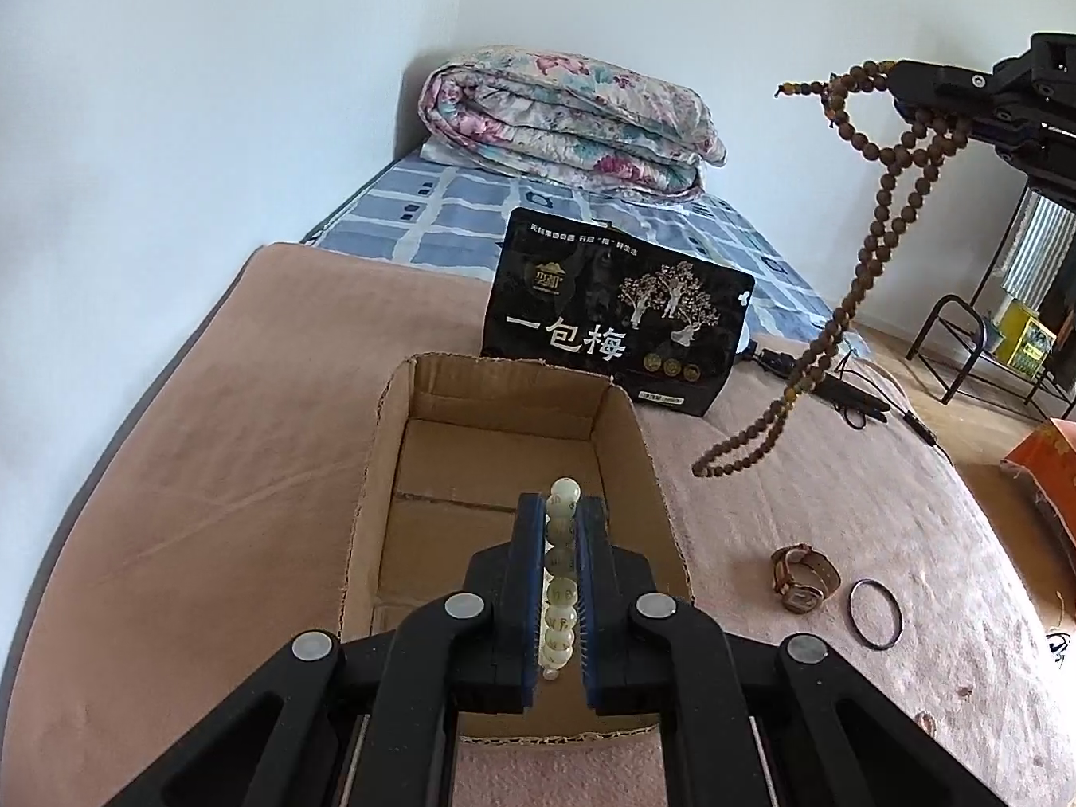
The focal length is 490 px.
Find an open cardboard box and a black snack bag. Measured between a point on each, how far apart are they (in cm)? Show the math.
Open cardboard box: at (387, 472), depth ≈ 30.8 cm
Black snack bag: at (612, 327), depth ≈ 44.7 cm
Difference in the image plane ≈ 19.7 cm
Depth difference = 44.7 - 30.8 = 13.9 cm
Straight-line distance = sqrt(difference in the image plane^2 + depth difference^2) = sqrt(19.7^2 + 13.9^2) = 24.1 cm
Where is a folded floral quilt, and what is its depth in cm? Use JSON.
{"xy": [569, 120], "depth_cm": 102.7}
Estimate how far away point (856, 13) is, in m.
1.142
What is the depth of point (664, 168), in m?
1.126
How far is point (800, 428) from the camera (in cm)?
51.9
